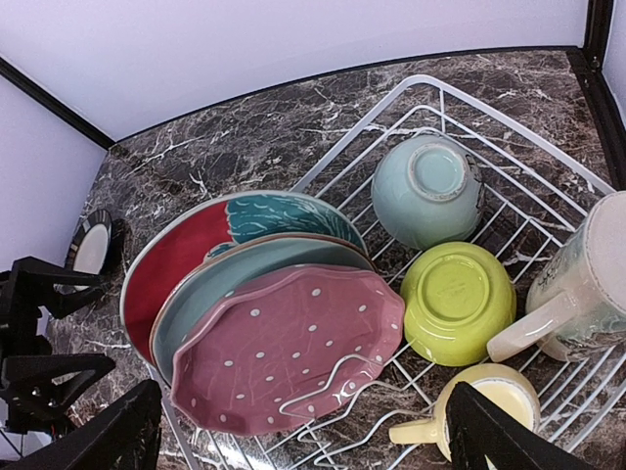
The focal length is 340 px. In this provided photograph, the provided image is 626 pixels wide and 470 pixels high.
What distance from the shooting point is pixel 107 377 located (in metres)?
0.49

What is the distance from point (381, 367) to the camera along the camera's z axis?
294mm

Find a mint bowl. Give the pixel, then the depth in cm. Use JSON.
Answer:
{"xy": [425, 191], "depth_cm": 26.6}

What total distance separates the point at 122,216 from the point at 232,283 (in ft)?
1.88

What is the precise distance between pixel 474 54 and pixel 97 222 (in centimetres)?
82.4

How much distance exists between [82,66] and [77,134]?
0.28 metres

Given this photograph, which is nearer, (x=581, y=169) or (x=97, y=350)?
(x=581, y=169)

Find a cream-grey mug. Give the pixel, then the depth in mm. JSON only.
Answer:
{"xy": [587, 284], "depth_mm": 130}

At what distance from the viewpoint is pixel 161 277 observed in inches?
8.42

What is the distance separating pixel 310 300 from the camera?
0.709 ft

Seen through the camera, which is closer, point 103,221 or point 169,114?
point 103,221

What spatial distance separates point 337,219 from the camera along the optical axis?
0.776ft

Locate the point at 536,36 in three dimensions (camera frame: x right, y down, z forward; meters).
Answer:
(0.358, -0.306, 0.367)

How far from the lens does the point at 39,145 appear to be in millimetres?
700

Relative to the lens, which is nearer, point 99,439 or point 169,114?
point 99,439

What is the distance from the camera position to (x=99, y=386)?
1.615 feet

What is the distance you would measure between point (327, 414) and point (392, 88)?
436mm

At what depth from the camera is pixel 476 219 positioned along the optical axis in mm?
287

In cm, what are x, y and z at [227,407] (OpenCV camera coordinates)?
(-6.3, 14.1, 24.7)

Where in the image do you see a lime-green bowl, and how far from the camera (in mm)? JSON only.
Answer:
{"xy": [459, 303], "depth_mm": 238}
